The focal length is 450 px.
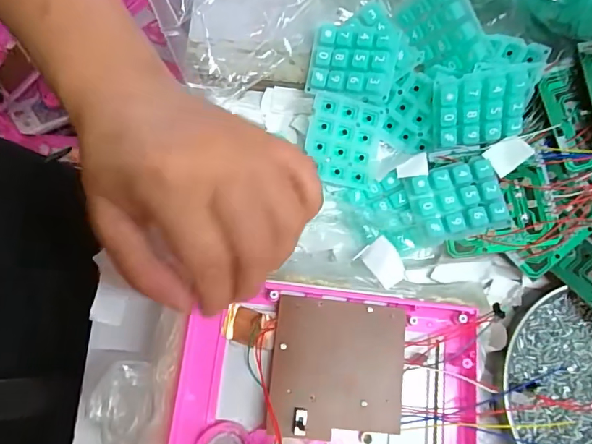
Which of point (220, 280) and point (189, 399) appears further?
point (189, 399)

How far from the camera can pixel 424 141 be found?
1.032 ft

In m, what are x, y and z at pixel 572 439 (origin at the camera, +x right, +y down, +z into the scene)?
(0.167, 0.132, 0.272)

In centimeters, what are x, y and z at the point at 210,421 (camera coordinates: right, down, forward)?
(-4.7, 10.9, 24.7)

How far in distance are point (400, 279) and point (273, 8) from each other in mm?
208

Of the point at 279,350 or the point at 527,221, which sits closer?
the point at 279,350

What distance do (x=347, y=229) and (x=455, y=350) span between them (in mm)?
100

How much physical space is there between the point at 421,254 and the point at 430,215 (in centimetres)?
2.7

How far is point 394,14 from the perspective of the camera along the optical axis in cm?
30.7

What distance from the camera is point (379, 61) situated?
0.294m

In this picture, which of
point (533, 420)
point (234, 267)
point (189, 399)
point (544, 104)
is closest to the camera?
point (234, 267)

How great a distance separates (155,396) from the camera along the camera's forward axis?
23.6 centimetres

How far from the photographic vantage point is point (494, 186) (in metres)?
0.290

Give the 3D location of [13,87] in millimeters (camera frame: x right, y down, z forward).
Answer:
(-539, -258, 858)

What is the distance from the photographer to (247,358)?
25.6 centimetres

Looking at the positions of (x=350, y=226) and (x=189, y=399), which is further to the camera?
(x=350, y=226)

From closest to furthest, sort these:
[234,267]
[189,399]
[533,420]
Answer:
1. [234,267]
2. [189,399]
3. [533,420]

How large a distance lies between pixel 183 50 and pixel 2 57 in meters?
0.799

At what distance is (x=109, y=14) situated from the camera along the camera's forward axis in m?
0.235

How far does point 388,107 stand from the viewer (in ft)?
1.022

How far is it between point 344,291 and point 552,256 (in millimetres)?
139

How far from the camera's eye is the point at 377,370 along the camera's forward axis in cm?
25.2
